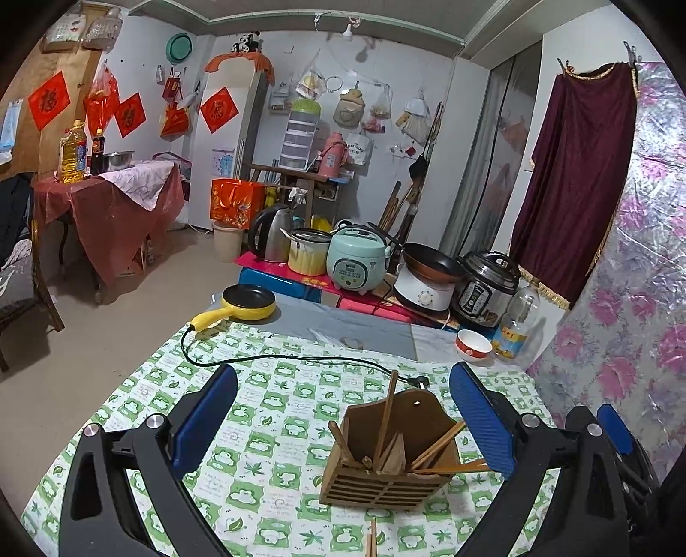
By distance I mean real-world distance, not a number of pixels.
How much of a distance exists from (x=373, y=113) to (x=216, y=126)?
1383 mm

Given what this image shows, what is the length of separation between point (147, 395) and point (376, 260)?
74.8cm

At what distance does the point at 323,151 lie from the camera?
5.986 ft

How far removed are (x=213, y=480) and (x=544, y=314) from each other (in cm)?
104.0

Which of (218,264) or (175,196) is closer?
(175,196)

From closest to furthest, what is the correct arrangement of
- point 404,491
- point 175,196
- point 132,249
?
1. point 404,491
2. point 132,249
3. point 175,196

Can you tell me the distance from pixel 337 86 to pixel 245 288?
213.3 centimetres

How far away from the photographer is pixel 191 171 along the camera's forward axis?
2008 millimetres

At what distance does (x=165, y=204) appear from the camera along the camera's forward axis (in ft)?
4.552

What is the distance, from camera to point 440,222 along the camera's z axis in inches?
84.04

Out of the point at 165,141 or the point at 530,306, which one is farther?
the point at 165,141

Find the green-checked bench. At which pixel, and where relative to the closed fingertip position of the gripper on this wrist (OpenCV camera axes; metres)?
(275, 403), offset (-0.122, 0.162, 0.296)

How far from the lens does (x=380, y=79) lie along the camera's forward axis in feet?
5.733

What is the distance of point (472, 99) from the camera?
1565 millimetres

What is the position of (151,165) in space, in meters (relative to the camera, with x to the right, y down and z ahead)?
(-1.184, -0.778, 1.162)

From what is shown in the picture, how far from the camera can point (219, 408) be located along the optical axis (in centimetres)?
8.8

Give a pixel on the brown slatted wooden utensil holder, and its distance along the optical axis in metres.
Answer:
(388, 461), 0.261 metres

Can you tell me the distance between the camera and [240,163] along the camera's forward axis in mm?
2014

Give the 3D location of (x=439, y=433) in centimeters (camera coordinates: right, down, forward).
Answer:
(12.0, 17.9, 28.3)
